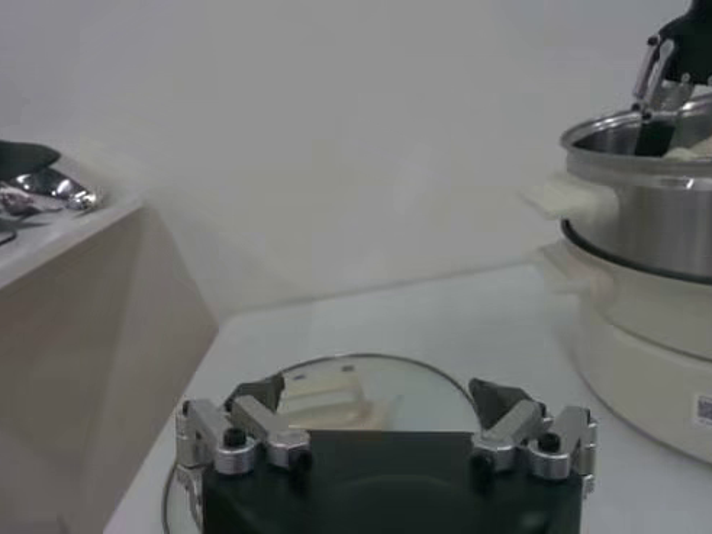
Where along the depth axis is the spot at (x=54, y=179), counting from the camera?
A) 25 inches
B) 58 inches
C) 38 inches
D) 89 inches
A
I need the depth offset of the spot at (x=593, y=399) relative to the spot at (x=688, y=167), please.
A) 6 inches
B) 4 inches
A
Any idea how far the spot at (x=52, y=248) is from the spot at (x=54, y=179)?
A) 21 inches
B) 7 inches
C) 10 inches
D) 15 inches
B
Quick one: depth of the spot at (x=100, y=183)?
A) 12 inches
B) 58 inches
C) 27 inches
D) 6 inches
C
